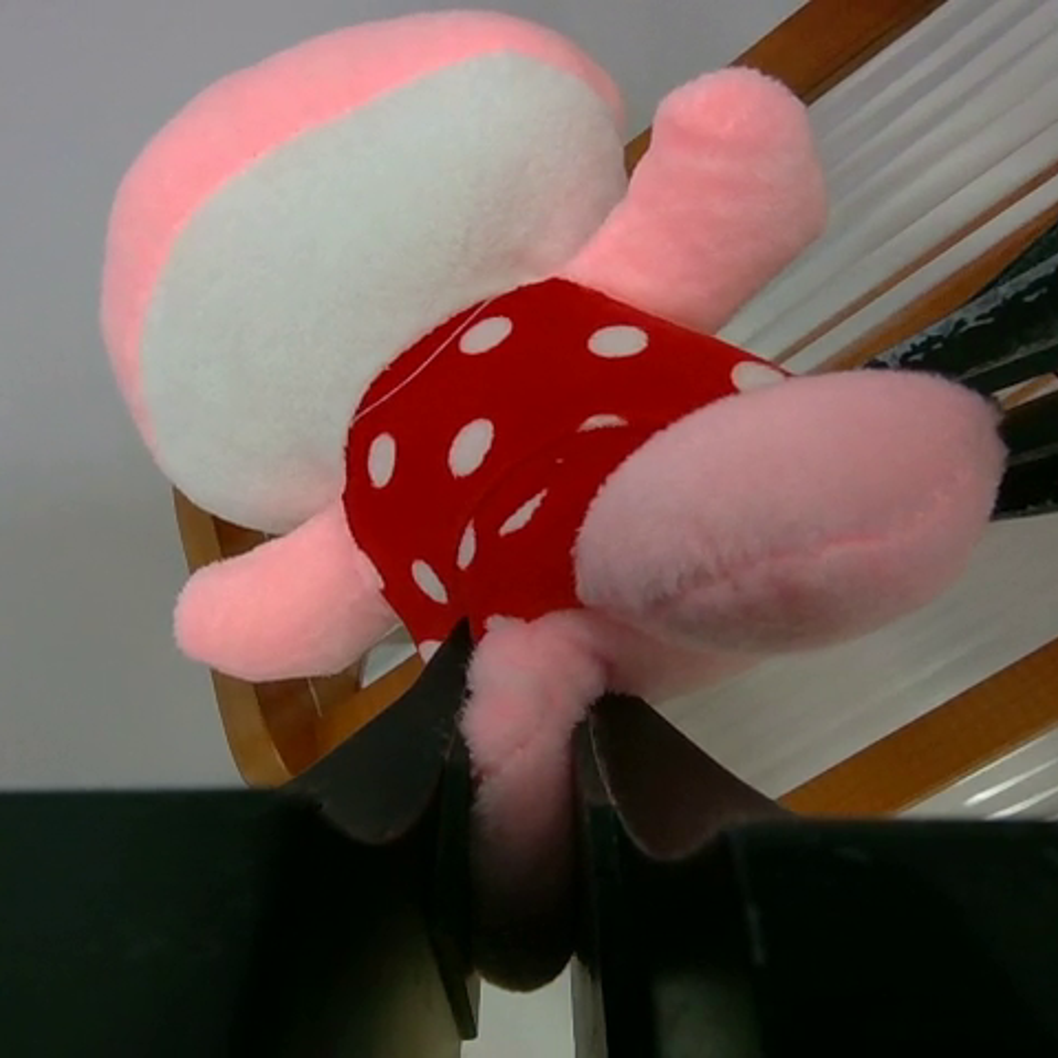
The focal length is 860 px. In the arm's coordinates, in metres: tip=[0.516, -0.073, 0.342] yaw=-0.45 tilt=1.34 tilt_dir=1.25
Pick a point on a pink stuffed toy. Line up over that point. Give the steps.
Pink stuffed toy: at (408, 331)
Going straight down, the gripper lands at: (525, 641)
Gap right in the image: about 0.001 m
Gap up in the image: about 0.039 m
Image right, in the arm's axes = (cos(yaw), sin(yaw)) = (cos(-0.45), sin(-0.45)) = (0.900, -0.435)
Image up, in the arm's axes = (-sin(yaw), cos(yaw)) = (0.435, 0.900)
Move = gap right * image right + gap up * image up = 0.001 * (0.900, -0.435) + 0.039 * (0.435, 0.900) = (0.018, 0.035) m
Target = tip + move = (0.516, -0.073) + (0.018, 0.035) = (0.534, -0.038) m
Length of the move = sqrt(0.018^2 + 0.035^2) = 0.039 m
Lined up to begin with (within 0.02 m)? 0.039 >= 0.02, so no
